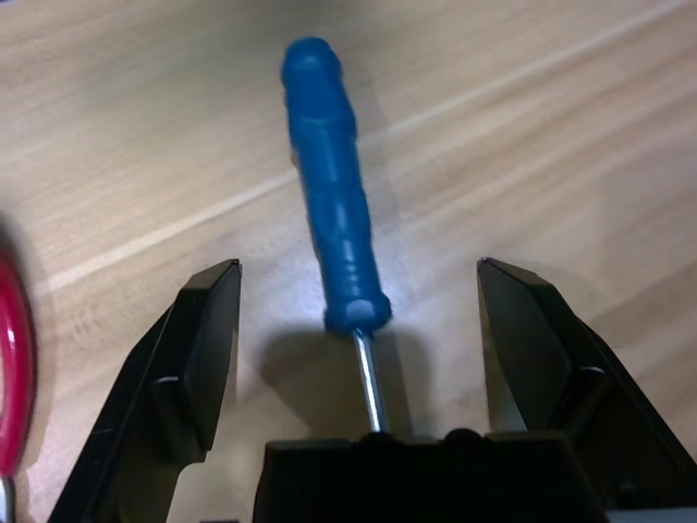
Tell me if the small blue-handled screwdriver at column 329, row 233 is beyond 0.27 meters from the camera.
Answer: no
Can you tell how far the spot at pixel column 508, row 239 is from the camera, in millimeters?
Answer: 145 millimeters
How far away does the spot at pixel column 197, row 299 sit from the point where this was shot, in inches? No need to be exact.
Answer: 4 inches
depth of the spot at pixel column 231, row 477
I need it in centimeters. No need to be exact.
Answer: 13 centimeters
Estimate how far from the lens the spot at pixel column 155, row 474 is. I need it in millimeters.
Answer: 77 millimeters
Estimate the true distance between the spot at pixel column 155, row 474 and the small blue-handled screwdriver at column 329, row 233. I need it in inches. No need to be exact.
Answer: 3 inches
